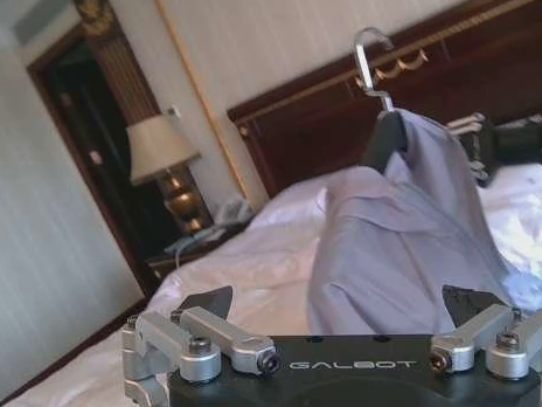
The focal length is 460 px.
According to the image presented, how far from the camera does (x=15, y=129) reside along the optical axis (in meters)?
3.544

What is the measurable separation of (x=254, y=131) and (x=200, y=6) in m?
0.737

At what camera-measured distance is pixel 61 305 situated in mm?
3547

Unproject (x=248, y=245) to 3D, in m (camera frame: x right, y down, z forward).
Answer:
(-0.085, 0.160, 1.815)

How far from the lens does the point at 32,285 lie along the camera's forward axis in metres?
3.428

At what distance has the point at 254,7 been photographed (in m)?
2.337

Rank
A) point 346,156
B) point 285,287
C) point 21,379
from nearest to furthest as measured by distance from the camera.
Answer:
1. point 285,287
2. point 346,156
3. point 21,379

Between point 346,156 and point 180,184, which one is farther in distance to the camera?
point 180,184

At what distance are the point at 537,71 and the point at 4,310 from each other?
346.7cm

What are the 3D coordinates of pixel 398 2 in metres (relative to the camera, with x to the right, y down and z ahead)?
(0.553, -0.869, 1.921)

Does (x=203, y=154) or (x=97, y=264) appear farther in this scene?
(x=97, y=264)

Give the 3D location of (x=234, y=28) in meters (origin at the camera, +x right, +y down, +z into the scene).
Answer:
(-0.194, -0.934, 2.453)

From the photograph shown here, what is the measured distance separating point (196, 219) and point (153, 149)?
500 millimetres

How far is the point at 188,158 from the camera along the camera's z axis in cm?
274.2

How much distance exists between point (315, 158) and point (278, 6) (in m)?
0.784

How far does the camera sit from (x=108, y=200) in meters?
3.835

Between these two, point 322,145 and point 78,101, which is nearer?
point 322,145

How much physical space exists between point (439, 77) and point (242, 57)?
42.82 inches

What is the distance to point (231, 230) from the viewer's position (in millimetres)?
2516

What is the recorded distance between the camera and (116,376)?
1.334 m

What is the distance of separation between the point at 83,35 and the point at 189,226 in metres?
1.487

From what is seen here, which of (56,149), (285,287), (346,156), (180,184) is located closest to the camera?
(285,287)

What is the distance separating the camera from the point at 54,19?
10.634 feet
